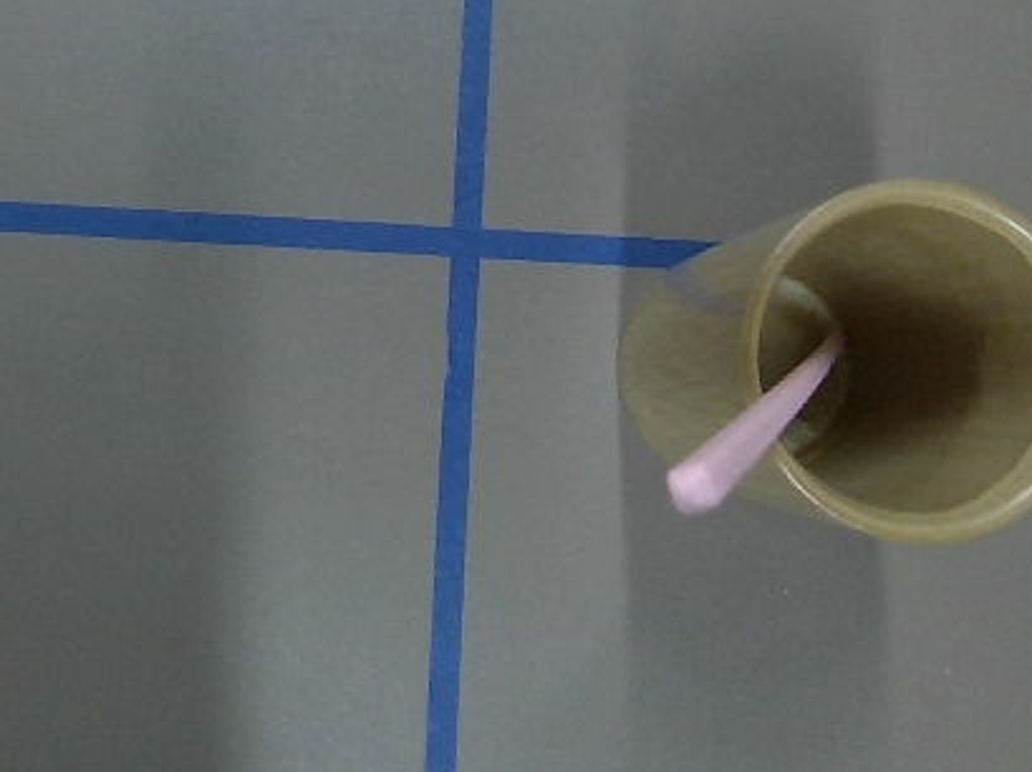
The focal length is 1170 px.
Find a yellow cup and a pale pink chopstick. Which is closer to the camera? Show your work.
Yellow cup: at (902, 362), depth ≈ 35.4 cm
Pale pink chopstick: at (755, 432), depth ≈ 22.8 cm
Compare the depths: 22.8 < 35.4
Closer to the camera: pale pink chopstick
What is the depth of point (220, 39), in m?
0.397
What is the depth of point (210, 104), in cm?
39.5
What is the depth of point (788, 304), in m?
0.387
